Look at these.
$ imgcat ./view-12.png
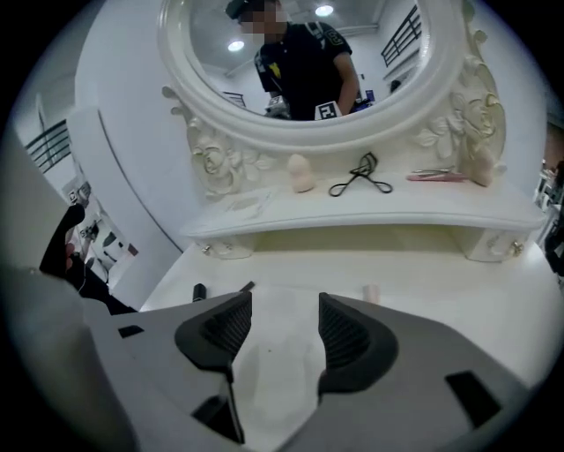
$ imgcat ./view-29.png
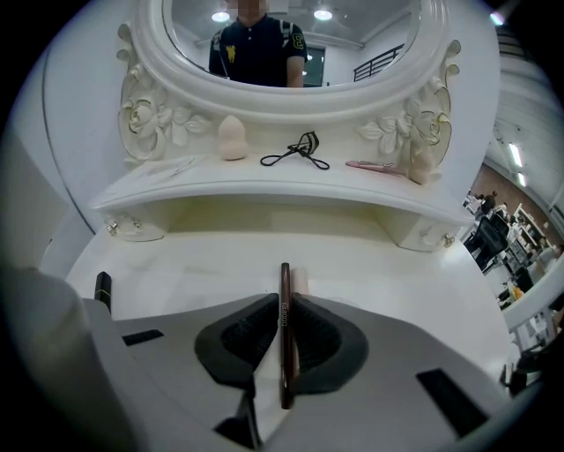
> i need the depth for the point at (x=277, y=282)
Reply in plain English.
Somewhere near 0.144m.
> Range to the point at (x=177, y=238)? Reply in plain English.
It's about 0.183m away.
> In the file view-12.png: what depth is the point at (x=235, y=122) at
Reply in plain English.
Roughly 0.193m.
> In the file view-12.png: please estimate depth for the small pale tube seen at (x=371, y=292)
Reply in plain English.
Maybe 0.142m.
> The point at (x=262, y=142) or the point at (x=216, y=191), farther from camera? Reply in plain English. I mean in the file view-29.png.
The point at (x=262, y=142) is deeper.
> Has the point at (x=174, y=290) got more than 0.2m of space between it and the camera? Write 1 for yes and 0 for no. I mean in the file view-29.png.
0
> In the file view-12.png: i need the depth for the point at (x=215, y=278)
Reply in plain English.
Looks like 0.264m.
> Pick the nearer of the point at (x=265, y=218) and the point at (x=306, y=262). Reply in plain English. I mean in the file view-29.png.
I'd say the point at (x=306, y=262).
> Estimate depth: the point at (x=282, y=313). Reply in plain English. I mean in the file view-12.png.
Roughly 0.168m.
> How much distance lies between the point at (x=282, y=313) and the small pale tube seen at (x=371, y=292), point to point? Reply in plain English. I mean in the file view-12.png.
It comes to 0.123m.
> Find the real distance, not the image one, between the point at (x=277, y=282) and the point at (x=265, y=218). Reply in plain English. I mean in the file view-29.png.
Around 0.109m.
